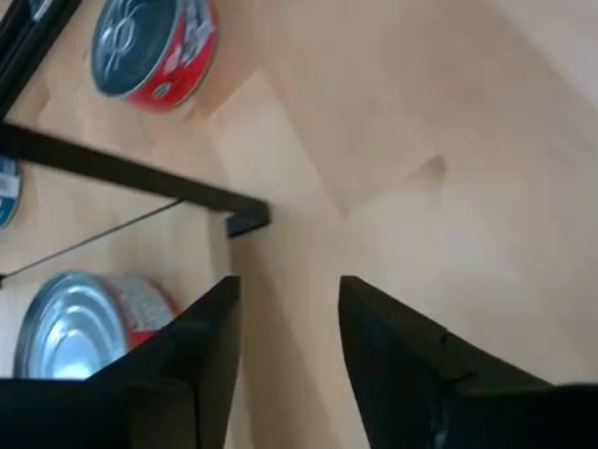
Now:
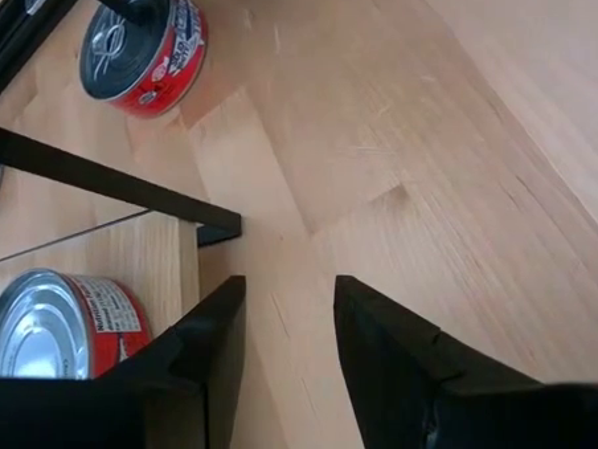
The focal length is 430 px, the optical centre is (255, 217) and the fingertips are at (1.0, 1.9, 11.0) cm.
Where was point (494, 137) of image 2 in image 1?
[542, 97]
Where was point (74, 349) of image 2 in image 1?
[110, 349]
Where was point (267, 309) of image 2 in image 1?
[303, 297]
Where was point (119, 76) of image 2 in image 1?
[131, 71]
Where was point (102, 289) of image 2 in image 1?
[133, 287]
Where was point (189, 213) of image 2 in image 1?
[217, 203]
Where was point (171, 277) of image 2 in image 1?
[202, 270]
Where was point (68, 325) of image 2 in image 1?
[102, 326]
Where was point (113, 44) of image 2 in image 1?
[122, 39]
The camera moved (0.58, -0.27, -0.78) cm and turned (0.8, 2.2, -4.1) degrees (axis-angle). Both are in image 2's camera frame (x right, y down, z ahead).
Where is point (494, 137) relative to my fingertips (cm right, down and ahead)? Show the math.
In image 1: (542, 97)
Lens distortion: small
With the camera's turn undone = (542, 97) rotated by (-0.8, -2.2, 4.1) degrees = (525, 126)
Disparity in x = 525 - 494 = 31 px
Pixels from centre = 525 - 255 = 270 px
Depth = (focal length · move right - pixels from centre · move ahead) / disparity = (430 · 0.58 - 270 · (-0.78)) / 31 = (249.4 - (-210.6)) / 31 = 460 / 31 = 14.8 cm
Right of the camera = (x - centre x) · depth / focal length = (494 - 255) · 14.8 / 430 = 8.2 cm
Down from the camera = (y - centre y) · depth / focal length = (137 - 217) · 14.8 / 430 = -2.8 cm
From the fingertips = (right, down, depth) - fingertips = (8.2, -2.8, 14.8) - (1.0, 1.9, 11.0) = (7.2, -4.7, 3.8) cm
If I closed now, would that point be between the fingertips? no
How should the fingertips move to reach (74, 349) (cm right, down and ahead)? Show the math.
In image 1: (110, 349)
Lens distortion: small
With the camera's turn undone = (110, 349) rotated by (-0.8, -2.2, 4.1) degrees = (81, 346)
Disparity in x = 81 - 74 = 7 px, too small to triangulate
Depth by eye ≈ 15.9 cm
Right of the camera = (x - centre x) · depth / focal length = (74 - 255) · 15.9 / 430 = -6.7 cm
Down from the camera = (y - centre y) · depth / focal length = (349 - 217) · 15.9 / 430 = 4.9 cm
From the fingertips = (right, down, depth) - fingertips = (-6.7, 4.9, 15.9) - (1.0, 1.9, 11.0) = (-7.7, 3.0, 4.9) cm
If I closed now, would that point be between the fingertips? no
